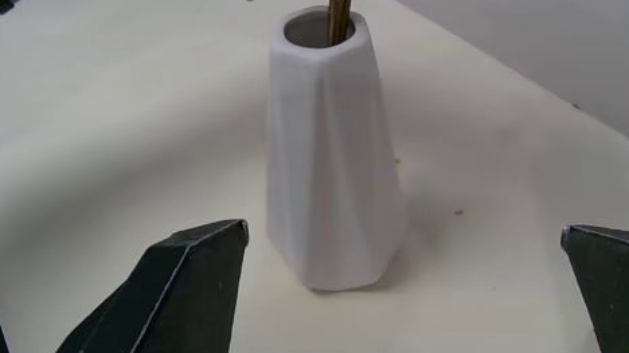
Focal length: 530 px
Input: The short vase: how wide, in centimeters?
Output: 5.8 centimeters
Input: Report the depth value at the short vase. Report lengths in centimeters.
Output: 23.5 centimeters
